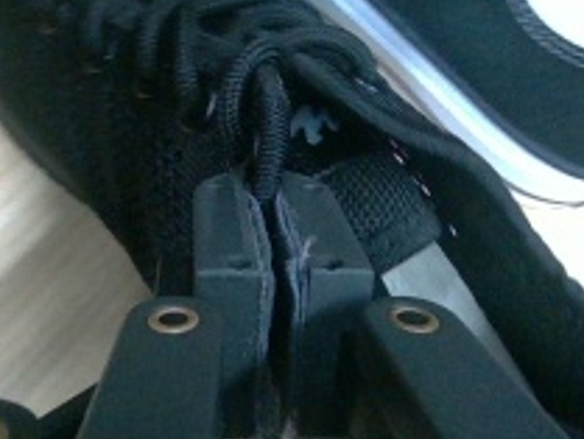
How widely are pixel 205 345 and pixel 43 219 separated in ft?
0.470

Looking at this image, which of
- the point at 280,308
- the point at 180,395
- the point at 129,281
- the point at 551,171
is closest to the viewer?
the point at 180,395

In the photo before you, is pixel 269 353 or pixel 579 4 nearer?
pixel 269 353

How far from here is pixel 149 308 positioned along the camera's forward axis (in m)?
0.075

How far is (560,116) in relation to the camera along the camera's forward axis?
0.207 metres

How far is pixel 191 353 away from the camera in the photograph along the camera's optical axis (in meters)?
0.068

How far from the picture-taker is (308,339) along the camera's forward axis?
8.3cm

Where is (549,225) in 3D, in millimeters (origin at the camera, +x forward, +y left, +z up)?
(237, -92, -2)

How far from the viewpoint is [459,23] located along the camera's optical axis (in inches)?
7.93

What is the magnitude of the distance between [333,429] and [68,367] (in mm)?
125

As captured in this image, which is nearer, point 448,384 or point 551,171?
point 448,384

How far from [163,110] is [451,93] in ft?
0.386

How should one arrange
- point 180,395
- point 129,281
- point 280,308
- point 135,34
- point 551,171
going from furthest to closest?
point 551,171
point 129,281
point 135,34
point 280,308
point 180,395

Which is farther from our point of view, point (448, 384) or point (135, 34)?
point (135, 34)

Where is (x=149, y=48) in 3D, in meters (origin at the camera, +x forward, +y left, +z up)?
(0.129, 0.031, 0.037)

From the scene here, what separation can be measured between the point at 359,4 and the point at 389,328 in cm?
15.7

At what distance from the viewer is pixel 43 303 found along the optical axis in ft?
0.612

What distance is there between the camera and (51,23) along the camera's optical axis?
0.151 meters

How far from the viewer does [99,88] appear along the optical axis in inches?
5.72

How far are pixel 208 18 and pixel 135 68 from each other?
0.064 feet

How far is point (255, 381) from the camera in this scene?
8.3 cm

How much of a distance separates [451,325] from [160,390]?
36mm

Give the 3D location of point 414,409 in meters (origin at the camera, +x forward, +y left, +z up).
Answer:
(0.064, -0.012, -0.019)
